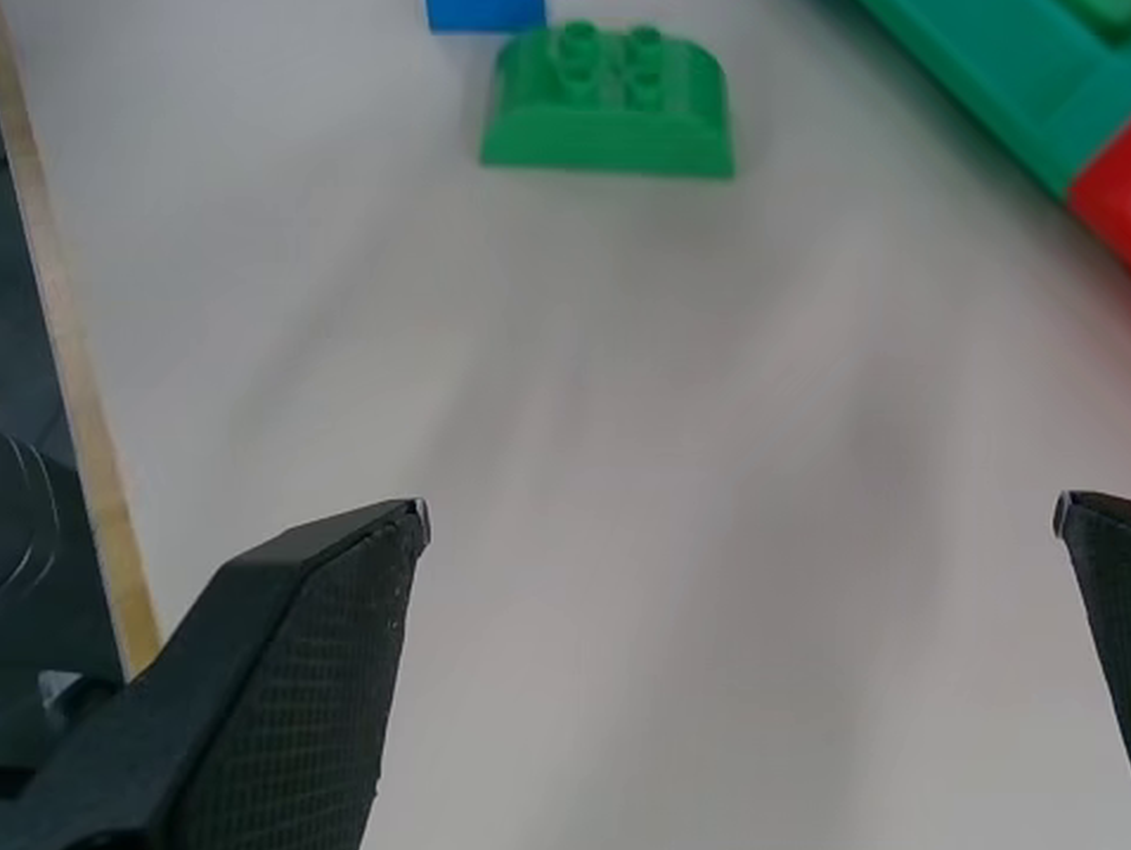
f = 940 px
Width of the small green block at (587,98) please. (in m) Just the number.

0.035

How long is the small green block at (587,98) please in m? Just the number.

0.057

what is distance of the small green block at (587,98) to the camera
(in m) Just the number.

0.217

